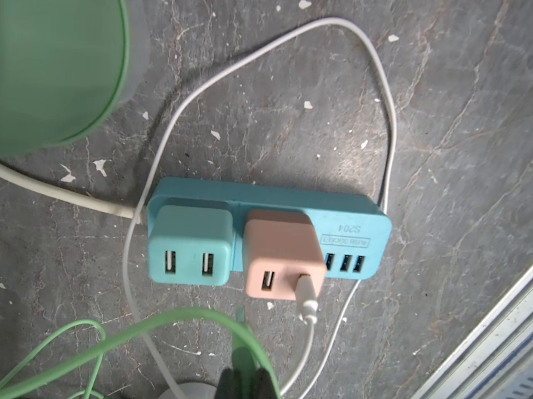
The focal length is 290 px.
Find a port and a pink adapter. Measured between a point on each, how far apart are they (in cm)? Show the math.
Port: at (207, 255), depth ≈ 14.1 cm
Pink adapter: at (281, 246), depth ≈ 14.7 cm
Offset in the image plane ≈ 3.7 cm
Depth offset = 14.7 − 14.1 = 0.6 cm
Distance = √(offset in the image plane² + depth offset²) = √(3.7² + 0.6²) = 3.7 cm
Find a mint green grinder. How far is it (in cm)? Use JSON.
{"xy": [0, 51], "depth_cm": 6.8}
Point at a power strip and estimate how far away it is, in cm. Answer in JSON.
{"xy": [198, 211], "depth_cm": 15.5}
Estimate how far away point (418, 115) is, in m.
0.190
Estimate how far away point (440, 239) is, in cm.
23.3
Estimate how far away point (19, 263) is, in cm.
22.0
